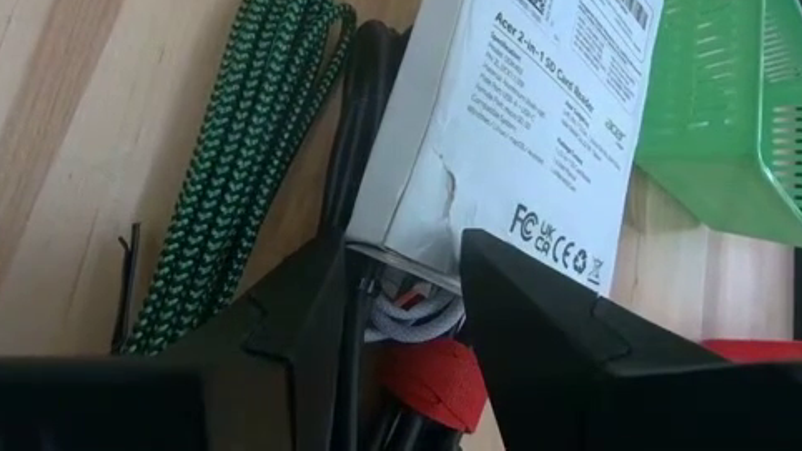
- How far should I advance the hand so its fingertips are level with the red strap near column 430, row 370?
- around 10mm
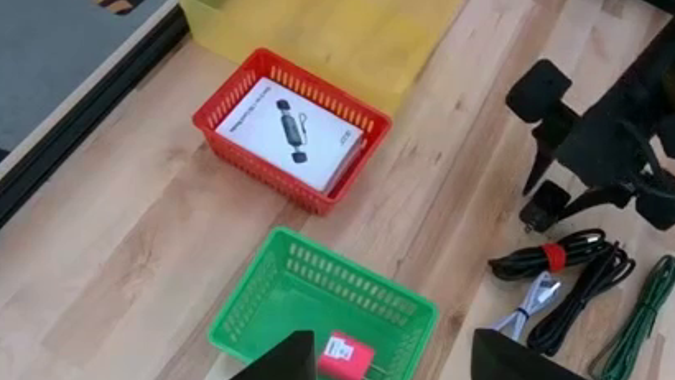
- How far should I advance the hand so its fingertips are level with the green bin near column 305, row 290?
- around 348mm
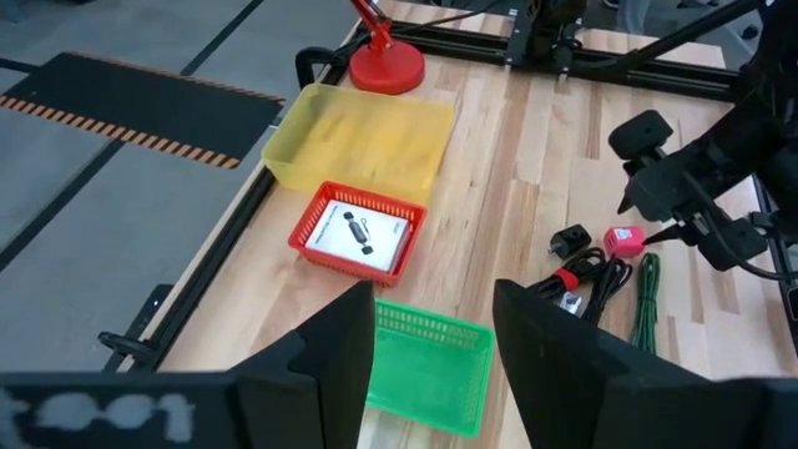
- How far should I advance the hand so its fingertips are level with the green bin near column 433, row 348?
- around 310mm
